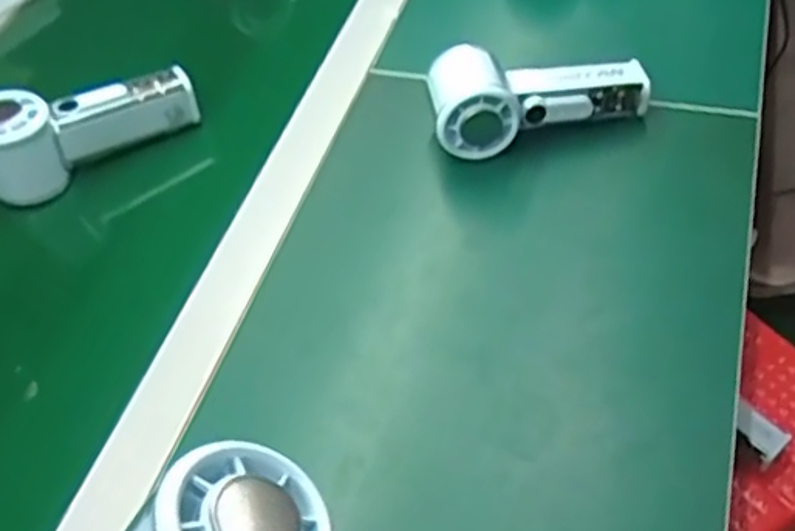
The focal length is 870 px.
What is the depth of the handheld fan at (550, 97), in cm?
59.7
